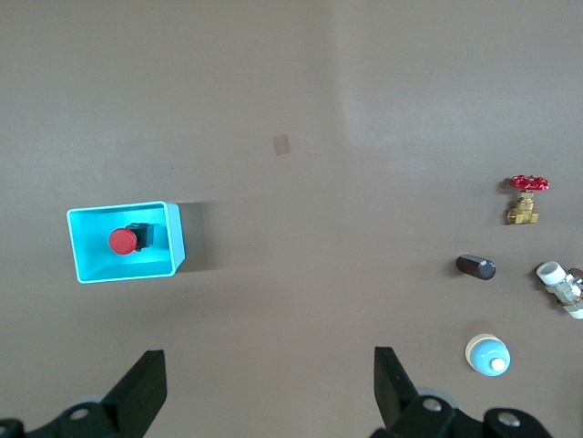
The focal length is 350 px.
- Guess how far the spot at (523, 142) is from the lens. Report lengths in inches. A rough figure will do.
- 21 in.
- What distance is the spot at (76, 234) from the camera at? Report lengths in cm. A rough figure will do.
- 51 cm.
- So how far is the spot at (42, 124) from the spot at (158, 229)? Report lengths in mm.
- 242 mm.
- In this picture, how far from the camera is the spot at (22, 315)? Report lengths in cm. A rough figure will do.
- 59 cm.
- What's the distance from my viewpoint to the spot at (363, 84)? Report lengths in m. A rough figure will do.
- 0.54 m.
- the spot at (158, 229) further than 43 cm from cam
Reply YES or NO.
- YES.
